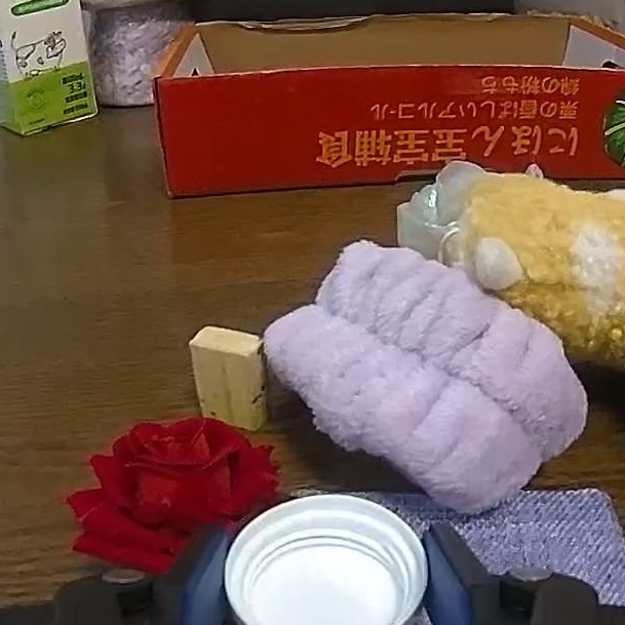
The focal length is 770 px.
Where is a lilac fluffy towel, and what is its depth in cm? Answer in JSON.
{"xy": [415, 367], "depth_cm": 19.9}
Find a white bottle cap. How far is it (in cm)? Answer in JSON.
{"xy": [323, 576], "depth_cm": 14.4}
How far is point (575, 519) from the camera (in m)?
0.204
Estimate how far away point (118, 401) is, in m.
0.270
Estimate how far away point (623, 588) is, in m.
0.182
